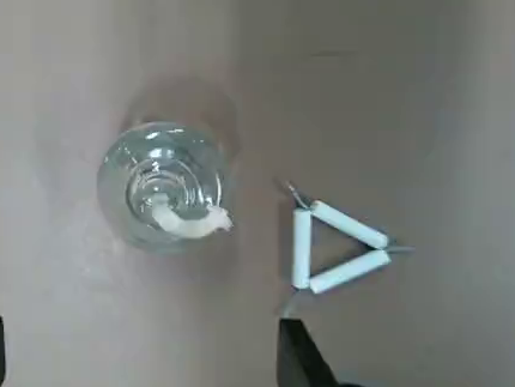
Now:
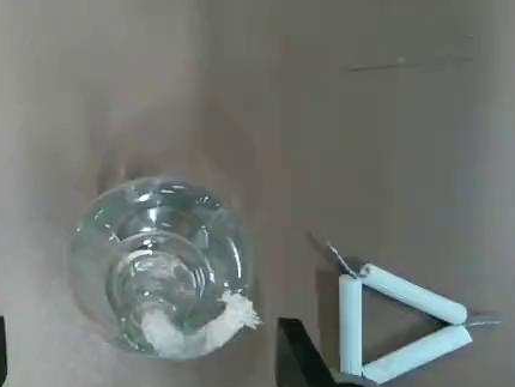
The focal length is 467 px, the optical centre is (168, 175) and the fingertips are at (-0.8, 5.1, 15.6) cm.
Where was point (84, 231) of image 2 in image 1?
[110, 162]
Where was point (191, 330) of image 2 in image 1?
[185, 219]
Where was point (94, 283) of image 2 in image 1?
[117, 194]
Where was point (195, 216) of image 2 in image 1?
[191, 153]
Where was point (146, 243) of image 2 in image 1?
[155, 165]
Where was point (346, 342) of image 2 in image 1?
[298, 259]
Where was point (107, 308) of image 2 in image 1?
[126, 211]
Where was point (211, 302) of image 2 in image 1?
[199, 209]
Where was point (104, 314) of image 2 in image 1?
[123, 218]
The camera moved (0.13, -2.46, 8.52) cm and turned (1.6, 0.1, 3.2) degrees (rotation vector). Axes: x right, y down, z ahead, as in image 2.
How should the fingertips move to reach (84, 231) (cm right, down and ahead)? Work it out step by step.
Same point in image 1: (110, 162)
Lens distortion: small
With the camera's turn undone = (110, 162) rotated by (-1.6, -0.1, -3.2) degrees = (109, 178)
Parallax in y = 178 - 231 = -53 px
Pixels from centre = 178 - 175 = 3 px
Depth = (focal length * move down - pixels from centre * move ahead) / parallax = (467 * (-2.46) - 3 * 8.52) / (-53) = (-1148.82 - 25.56) / (-53) = -1174.38 / (-53) = 22.2 cm
Right of the camera = (x - centre x) * depth / focal length = (84 - 168) * 22.2 / 467 = -4.0 cm
Down from the camera = (y - centre y) * depth / focal length = (231 - 175) * 22.2 / 467 = 2.7 cm
From the fingertips = (right, down, depth) - fingertips = (-4.0, 2.7, 22.2) - (-0.8, 5.1, 15.6) = (-3.2, -2.4, 6.6) cm
Between the fingers? no
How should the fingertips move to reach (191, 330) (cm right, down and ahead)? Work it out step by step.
Same point in image 1: (185, 219)
Lens distortion: small
With the camera's turn undone = (185, 219) rotated by (-1.6, -0.1, -3.2) degrees = (187, 231)
Parallax in y = 231 - 330 = -99 px
Pixels from centre = 231 - 175 = 56 px
Depth = (focal length * move down - pixels from centre * move ahead) / parallax = (467 * (-2.46) - 56 * 8.52) / (-99) = (-1148.82 - 477.12) / (-99) = -1625.94 / (-99) = 16.4 cm
Right of the camera = (x - centre x) * depth / focal length = (191 - 168) * 16.4 / 467 = 0.8 cm
Down from the camera = (y - centre y) * depth / focal length = (330 - 175) * 16.4 / 467 = 5.4 cm
From the fingertips = (right, down, depth) - fingertips = (0.8, 5.4, 16.4) - (-0.8, 5.1, 15.6) = (1.6, 0.3, 0.8) cm
Between the fingers? maybe
